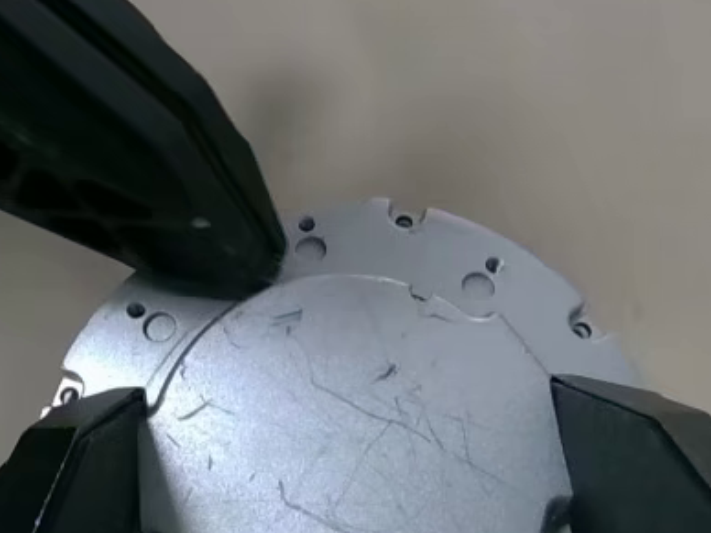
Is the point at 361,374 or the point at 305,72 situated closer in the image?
the point at 361,374

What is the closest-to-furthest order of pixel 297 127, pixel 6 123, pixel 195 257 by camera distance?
pixel 6 123 < pixel 195 257 < pixel 297 127

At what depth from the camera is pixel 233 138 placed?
9.7cm

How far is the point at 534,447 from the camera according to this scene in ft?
0.32

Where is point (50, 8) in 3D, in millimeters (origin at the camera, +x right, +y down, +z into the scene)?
(-33, -28, 77)

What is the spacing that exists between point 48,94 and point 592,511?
0.08 metres

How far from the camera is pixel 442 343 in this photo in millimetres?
102

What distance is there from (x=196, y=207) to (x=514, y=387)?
0.160ft

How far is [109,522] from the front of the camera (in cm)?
7.7

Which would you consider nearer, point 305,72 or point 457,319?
point 457,319

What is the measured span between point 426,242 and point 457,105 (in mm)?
44

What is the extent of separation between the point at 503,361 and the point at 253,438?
0.04 m

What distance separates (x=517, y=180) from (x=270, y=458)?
7.4 cm

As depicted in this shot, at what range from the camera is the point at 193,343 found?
100mm

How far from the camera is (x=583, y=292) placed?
0.438 ft

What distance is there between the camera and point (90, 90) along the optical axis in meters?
0.08

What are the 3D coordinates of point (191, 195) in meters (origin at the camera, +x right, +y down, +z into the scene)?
(-0.021, -0.009, 0.090)

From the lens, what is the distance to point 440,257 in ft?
0.36

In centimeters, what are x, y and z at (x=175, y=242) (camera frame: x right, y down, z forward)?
(-2.5, -0.3, 10.0)

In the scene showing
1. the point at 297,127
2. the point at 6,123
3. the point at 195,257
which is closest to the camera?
the point at 6,123

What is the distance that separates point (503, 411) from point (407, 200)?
0.166ft

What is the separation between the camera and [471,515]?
91mm
